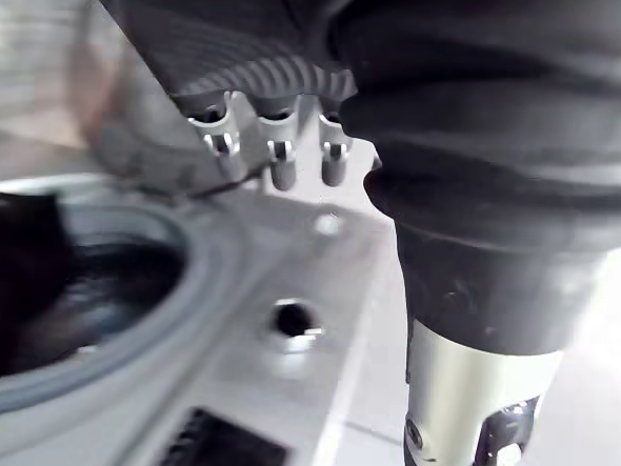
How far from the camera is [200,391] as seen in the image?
0.765 feet

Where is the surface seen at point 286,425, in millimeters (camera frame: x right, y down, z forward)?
(-17, 136, 222)

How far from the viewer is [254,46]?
0.08 meters

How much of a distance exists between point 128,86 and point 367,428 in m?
0.55

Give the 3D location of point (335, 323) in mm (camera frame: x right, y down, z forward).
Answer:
(24, 87, 303)

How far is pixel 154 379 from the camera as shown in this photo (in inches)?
9.63

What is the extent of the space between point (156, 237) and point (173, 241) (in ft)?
0.12

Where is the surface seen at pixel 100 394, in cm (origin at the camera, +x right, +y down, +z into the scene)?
(-15.7, 12.1, 23.6)

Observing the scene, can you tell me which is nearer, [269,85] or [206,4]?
[206,4]

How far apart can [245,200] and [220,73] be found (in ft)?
1.33

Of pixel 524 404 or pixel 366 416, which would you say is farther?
pixel 366 416

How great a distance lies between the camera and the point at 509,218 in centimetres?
4.8

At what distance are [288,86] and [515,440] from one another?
10.2cm

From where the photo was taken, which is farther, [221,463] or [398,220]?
[221,463]

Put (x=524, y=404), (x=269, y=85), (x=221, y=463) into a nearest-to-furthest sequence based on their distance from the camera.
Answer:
1. (x=524, y=404)
2. (x=269, y=85)
3. (x=221, y=463)

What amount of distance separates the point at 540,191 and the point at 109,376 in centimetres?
30.2

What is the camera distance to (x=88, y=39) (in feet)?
1.60

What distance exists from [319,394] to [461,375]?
0.684ft

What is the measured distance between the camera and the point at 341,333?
29.3 cm

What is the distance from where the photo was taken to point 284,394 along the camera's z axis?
240 millimetres

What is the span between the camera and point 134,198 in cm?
48.5

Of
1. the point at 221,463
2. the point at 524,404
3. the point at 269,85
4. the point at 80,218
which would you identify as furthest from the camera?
the point at 80,218

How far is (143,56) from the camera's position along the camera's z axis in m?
0.10
